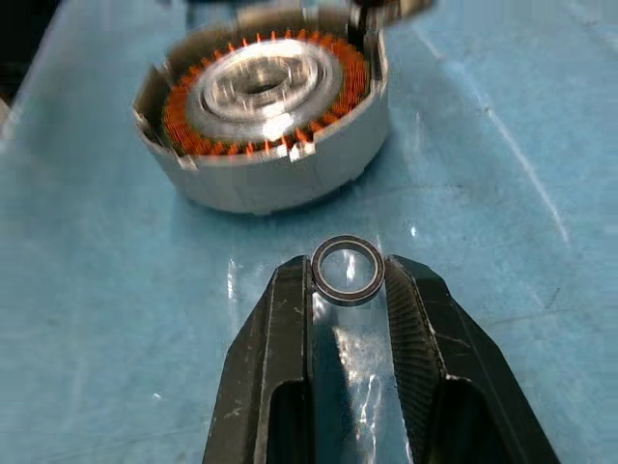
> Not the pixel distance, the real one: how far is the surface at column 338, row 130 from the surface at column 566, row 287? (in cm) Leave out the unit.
8
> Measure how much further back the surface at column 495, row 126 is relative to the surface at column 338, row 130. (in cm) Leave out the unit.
4
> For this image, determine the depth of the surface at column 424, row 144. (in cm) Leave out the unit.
15
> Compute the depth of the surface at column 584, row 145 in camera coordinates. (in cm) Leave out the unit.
14
